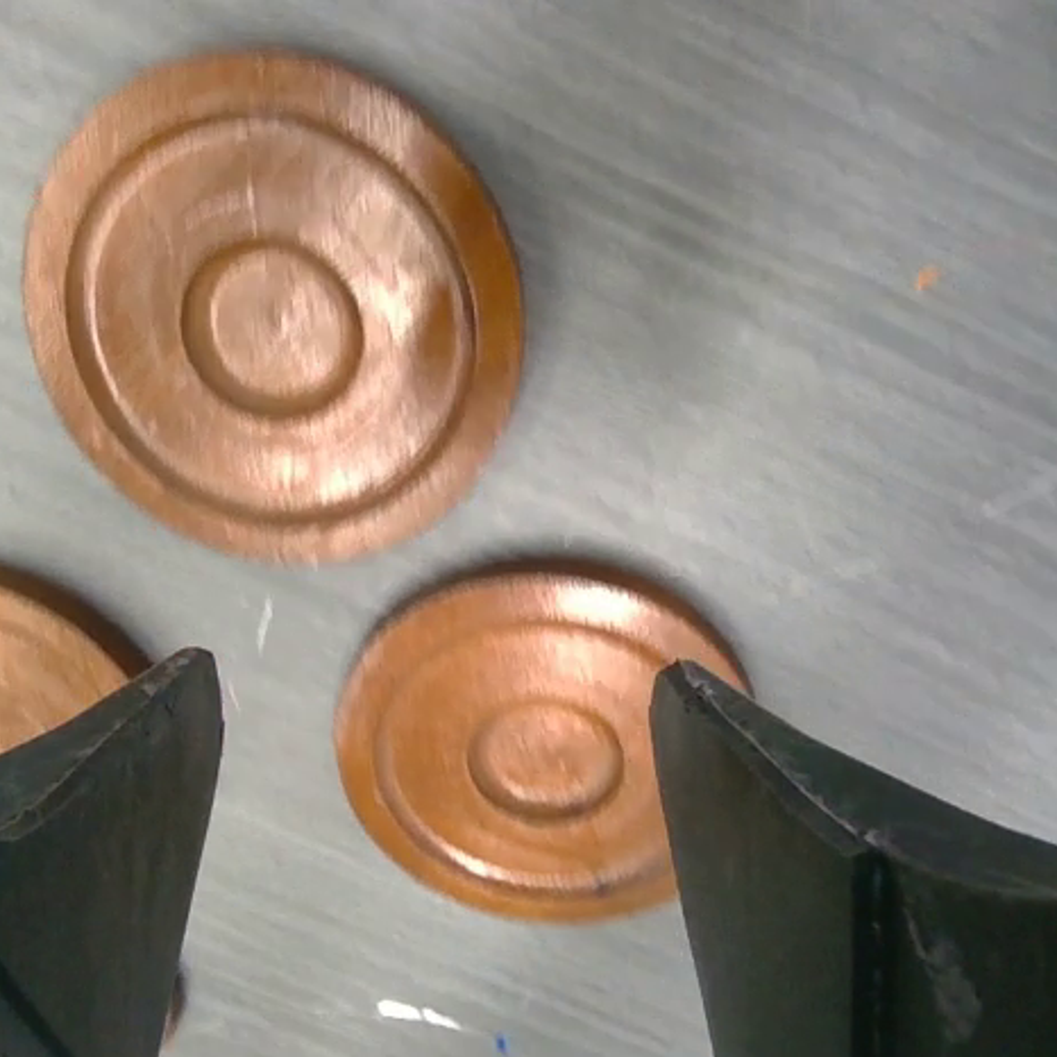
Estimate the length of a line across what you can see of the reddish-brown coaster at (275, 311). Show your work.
True size ≈ 10.8 cm
Edges: (26, 307), (520, 307)
Size in pixels = 520 - 26 = 494 px
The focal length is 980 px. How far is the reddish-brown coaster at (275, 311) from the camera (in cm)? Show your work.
Depth = focal length × true size / size in pixels = 980 × 10.8 / 494 = 21.4 cm
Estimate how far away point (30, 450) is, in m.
0.242
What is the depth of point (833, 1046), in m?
0.080
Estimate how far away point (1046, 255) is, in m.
0.190
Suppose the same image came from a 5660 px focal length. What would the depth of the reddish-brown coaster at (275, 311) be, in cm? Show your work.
Depth = focal length × true size / size in pixels = 5660 × 10.8 / 494 = 123.7 cm
